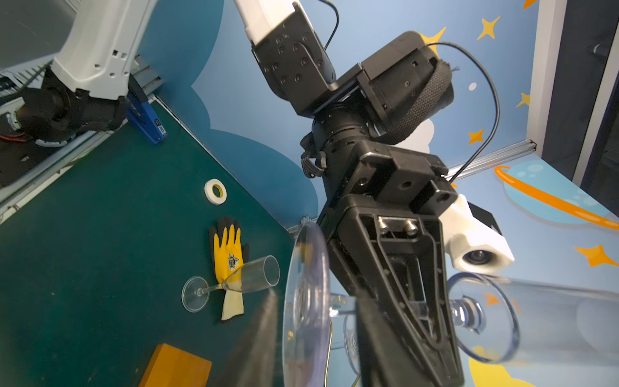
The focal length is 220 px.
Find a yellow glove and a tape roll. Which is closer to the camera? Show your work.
Yellow glove: at (229, 254), depth ~ 60.1 cm
Tape roll: at (213, 183), depth ~ 67.7 cm
Comparison: 60.1 < 67.7
Answer: yellow glove
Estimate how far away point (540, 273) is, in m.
0.541
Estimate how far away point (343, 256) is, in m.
0.149
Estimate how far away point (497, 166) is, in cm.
76.7
